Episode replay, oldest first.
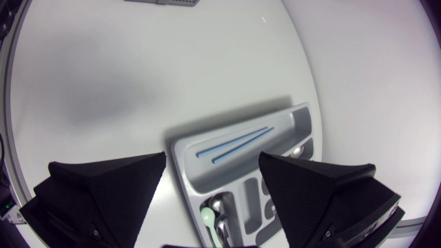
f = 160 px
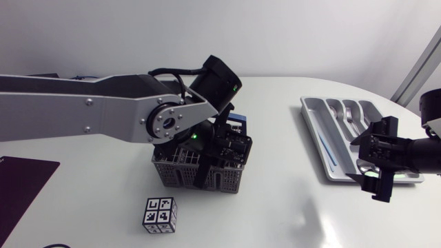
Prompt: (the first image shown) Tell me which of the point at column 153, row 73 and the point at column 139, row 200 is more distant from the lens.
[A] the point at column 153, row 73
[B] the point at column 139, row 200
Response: [A] the point at column 153, row 73

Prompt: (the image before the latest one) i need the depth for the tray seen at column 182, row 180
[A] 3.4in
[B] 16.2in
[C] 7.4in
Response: [C] 7.4in

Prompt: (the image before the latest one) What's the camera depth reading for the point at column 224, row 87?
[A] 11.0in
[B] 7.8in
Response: [A] 11.0in

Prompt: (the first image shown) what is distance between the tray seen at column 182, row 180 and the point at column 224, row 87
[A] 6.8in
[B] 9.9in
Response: [A] 6.8in

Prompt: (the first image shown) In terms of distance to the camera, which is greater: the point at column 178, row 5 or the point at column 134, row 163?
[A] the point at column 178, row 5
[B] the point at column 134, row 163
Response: [A] the point at column 178, row 5

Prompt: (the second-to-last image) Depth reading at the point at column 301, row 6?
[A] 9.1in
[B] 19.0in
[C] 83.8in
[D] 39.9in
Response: [B] 19.0in

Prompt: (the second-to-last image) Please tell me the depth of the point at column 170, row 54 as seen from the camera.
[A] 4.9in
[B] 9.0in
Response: [B] 9.0in

